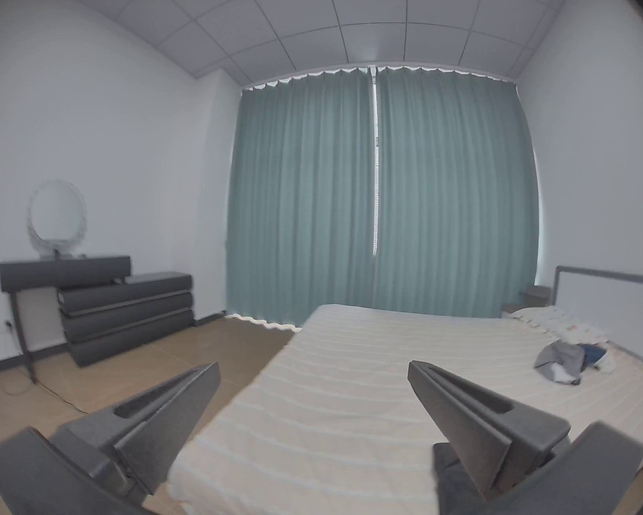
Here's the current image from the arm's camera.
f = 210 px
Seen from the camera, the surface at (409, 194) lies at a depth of 1758 millimetres.
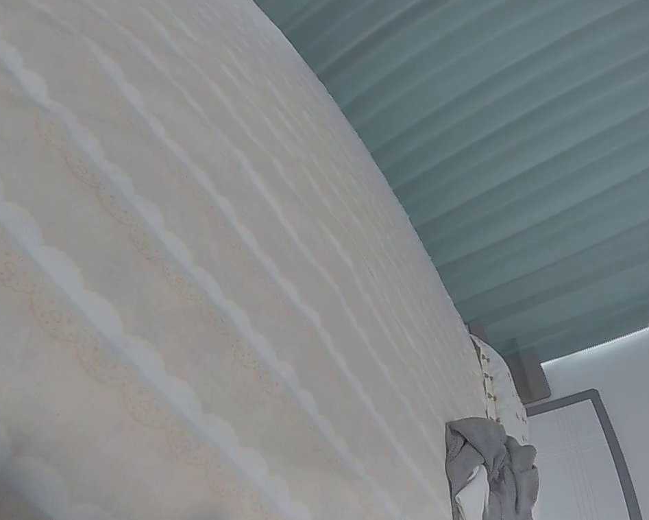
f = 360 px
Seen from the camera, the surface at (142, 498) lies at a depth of 111 millimetres.
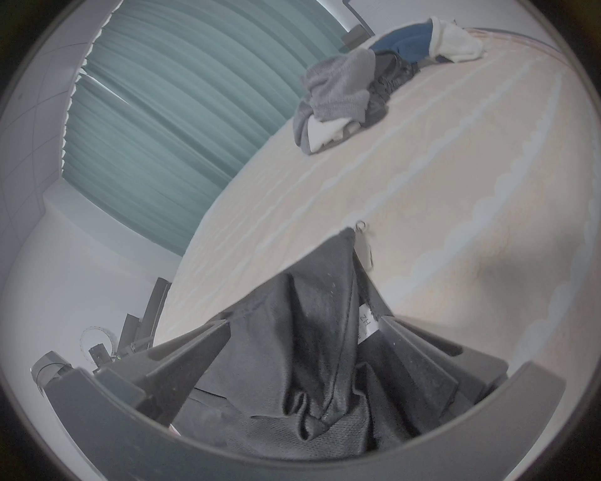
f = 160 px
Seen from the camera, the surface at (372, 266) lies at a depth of 115 millimetres.
